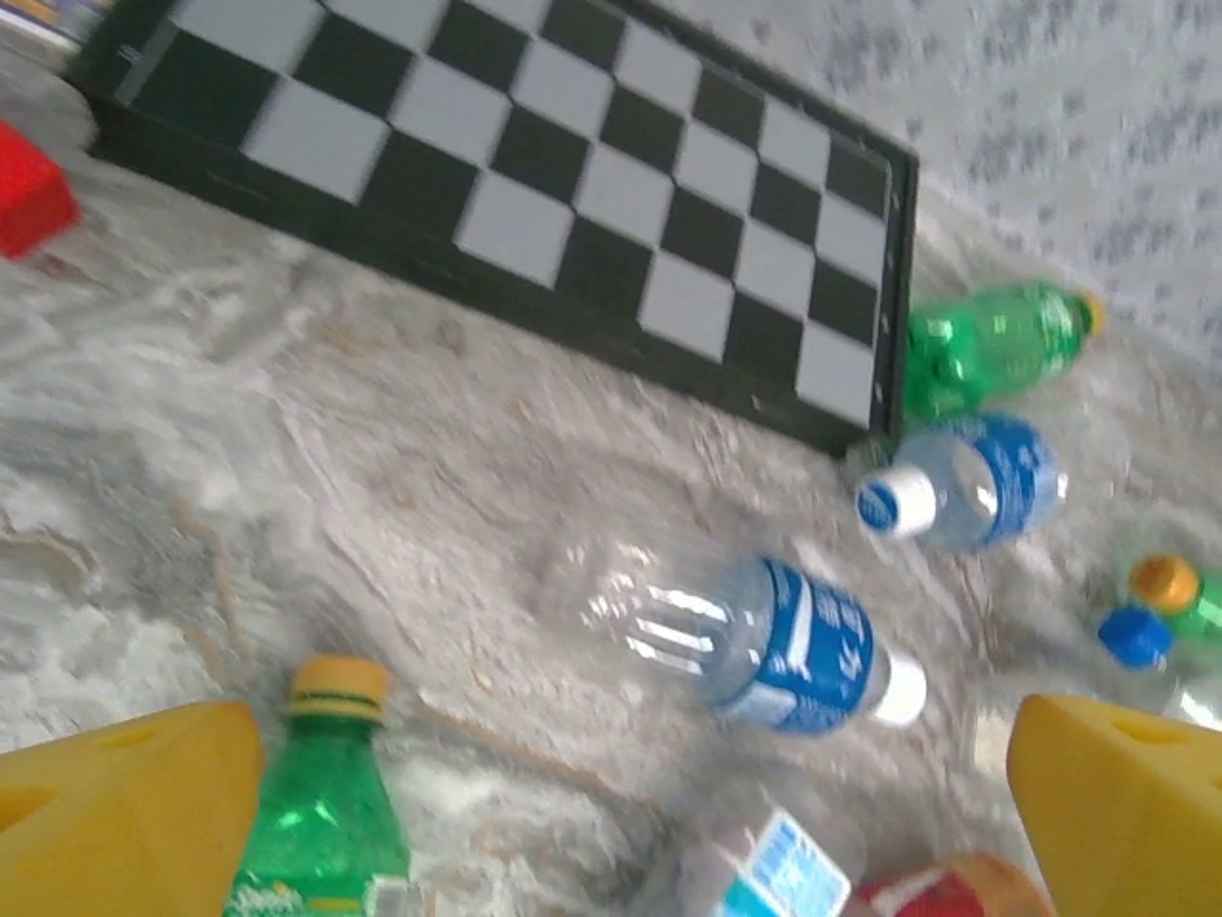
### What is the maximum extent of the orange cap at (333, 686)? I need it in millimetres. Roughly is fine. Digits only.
30

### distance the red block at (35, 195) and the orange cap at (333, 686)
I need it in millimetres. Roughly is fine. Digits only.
193

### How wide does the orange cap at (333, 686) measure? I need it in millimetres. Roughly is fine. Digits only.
18

